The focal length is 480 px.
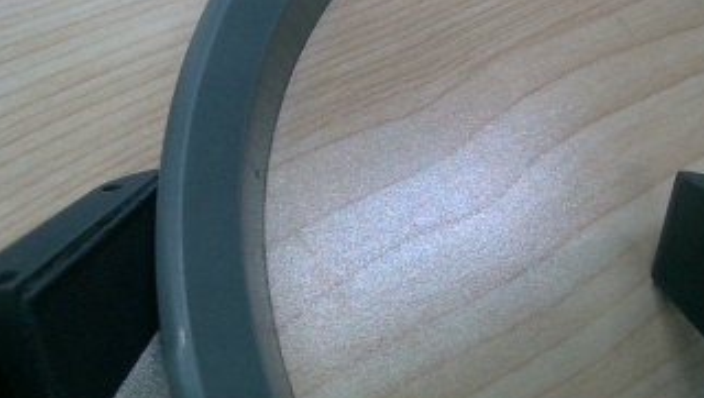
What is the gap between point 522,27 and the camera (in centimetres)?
11.7

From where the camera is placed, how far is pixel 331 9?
0.400ft

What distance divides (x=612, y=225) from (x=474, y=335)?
3.8cm

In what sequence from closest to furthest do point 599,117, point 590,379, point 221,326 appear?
point 221,326, point 590,379, point 599,117

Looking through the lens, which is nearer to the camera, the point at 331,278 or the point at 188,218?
the point at 188,218

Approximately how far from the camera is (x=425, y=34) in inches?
4.61

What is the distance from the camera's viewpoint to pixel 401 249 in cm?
9.6

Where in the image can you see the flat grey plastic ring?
[216, 225]

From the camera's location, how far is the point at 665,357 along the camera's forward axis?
0.280ft

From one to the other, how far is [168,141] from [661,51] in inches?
4.51

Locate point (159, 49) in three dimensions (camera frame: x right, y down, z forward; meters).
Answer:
(-0.046, -0.036, 0.119)

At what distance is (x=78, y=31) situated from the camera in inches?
4.82

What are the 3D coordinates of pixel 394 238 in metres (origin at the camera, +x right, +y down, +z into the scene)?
(0.009, 0.008, 0.097)

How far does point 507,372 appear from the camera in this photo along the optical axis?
8.6cm

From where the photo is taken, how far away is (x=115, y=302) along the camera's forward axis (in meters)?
0.07

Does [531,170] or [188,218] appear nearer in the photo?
[188,218]

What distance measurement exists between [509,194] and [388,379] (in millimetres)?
45

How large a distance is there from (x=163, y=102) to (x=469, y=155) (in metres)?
0.07
